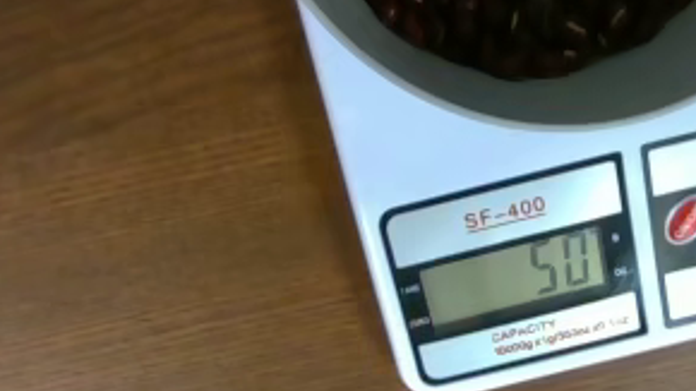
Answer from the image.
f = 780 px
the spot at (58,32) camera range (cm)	24
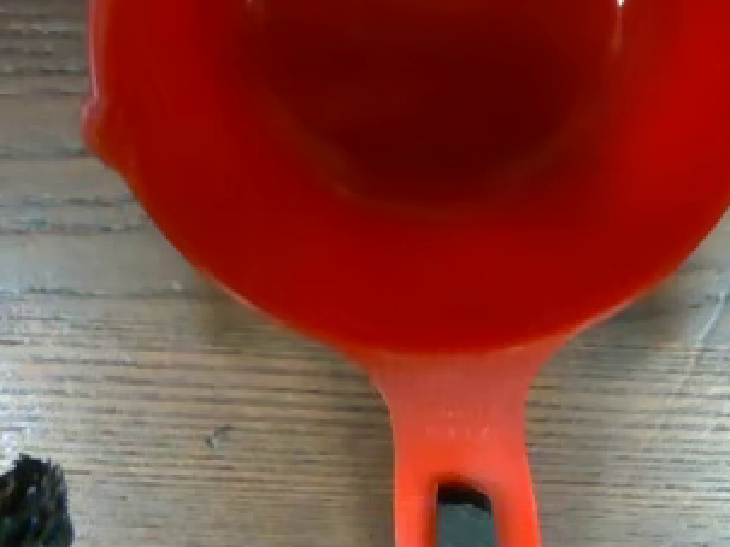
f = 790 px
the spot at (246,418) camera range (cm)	12
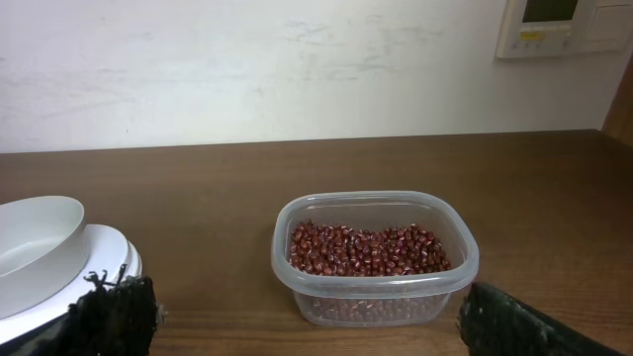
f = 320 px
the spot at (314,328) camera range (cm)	27
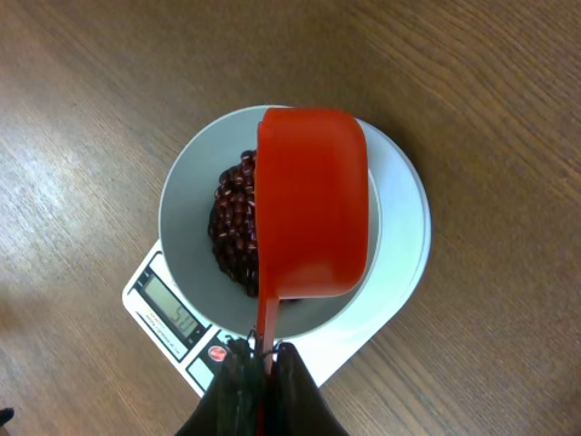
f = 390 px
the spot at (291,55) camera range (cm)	29
